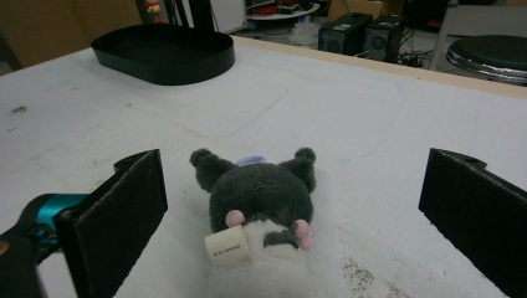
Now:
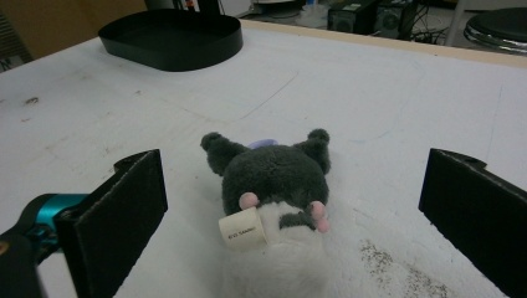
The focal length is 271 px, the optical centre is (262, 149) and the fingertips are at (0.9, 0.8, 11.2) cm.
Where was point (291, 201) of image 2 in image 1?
[276, 220]
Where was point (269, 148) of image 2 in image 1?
[256, 166]
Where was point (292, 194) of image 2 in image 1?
[278, 212]
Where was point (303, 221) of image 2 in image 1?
[287, 239]
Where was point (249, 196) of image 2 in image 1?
[235, 214]
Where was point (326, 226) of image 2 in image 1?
[309, 244]
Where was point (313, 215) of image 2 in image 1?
[297, 233]
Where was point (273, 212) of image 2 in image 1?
[258, 230]
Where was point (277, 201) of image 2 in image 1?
[263, 219]
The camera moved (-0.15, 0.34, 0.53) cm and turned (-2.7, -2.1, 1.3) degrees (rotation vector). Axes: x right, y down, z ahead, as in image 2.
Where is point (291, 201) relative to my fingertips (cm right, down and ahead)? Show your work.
In image 1: (276, 220)
Lens distortion: small
Corrected for the turn = (276, 220) rotated by (2.7, 2.1, -1.3) degrees = (287, 206)
Parallax in y = 206 − 201 = 5 px, too small to triangulate
Estimated depth ≈ 14.1 cm
Right of the camera = (x − centre x) × depth ÷ focal length = (291 − 262) × 14.1 ÷ 271 = 1.5 cm
Down from the camera = (y − centre y) × depth ÷ focal length = (201 − 149) × 14.1 ÷ 271 = 2.7 cm
From the fingertips = (right, down, depth) − fingertips = (1.5, 2.7, 14.1) − (0.9, 0.8, 11.2) = (0.6, 1.9, 2.9) cm
Would closing now pinch that exact spot? no
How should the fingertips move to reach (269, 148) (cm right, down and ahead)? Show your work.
In image 1: (256, 166)
Lens distortion: small
Corrected for the turn = (256, 166) rotated by (2.7, 2.1, -1.3) degrees = (266, 153)
Parallax in y = 153 − 148 = 5 px, too small to triangulate
Estimated depth ≈ 16.5 cm
Right of the camera = (x − centre x) × depth ÷ focal length = (269 − 262) × 16.5 ÷ 271 = 0.4 cm
Down from the camera = (y − centre y) × depth ÷ focal length = (148 − 149) × 16.5 ÷ 271 = -0.1 cm
From the fingertips = (right, down, depth) − fingertips = (0.4, -0.1, 16.5) − (0.9, 0.8, 11.2) = (-0.5, -0.9, 5.3) cm
Would closing now pinch that exact spot? no
